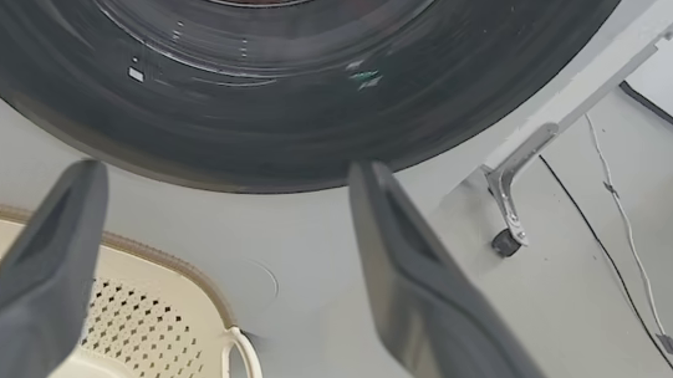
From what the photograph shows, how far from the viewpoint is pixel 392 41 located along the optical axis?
41.7cm

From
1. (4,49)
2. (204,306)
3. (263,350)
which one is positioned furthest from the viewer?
(263,350)

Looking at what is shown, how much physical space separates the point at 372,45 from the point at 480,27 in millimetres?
73

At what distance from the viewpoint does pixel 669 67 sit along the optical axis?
284.2cm

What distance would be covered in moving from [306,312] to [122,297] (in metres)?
0.202

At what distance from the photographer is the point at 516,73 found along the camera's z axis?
0.409 metres

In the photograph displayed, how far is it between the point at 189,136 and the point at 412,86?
0.510ft

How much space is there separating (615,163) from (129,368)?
184.6 centimetres

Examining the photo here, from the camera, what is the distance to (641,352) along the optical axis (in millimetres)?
1335

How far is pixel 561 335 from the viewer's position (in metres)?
1.187

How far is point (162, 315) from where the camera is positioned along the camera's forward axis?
536mm

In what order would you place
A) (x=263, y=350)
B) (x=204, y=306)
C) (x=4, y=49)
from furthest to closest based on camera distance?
(x=263, y=350) → (x=204, y=306) → (x=4, y=49)

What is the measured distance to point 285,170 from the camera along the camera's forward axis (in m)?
0.437

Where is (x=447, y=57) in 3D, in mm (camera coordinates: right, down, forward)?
(73, -86, 407)

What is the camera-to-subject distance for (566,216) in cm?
154.3

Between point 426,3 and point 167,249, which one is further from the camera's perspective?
point 167,249

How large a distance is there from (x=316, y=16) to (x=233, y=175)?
13.3cm

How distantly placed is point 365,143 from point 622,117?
235.4 cm

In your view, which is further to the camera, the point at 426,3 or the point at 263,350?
the point at 263,350

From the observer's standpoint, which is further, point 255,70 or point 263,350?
point 263,350

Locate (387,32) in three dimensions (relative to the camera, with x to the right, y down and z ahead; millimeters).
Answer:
(37, -109, 424)

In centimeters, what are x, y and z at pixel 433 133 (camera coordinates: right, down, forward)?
(6.6, -3.8, 43.2)

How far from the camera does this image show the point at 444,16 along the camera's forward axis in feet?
1.308
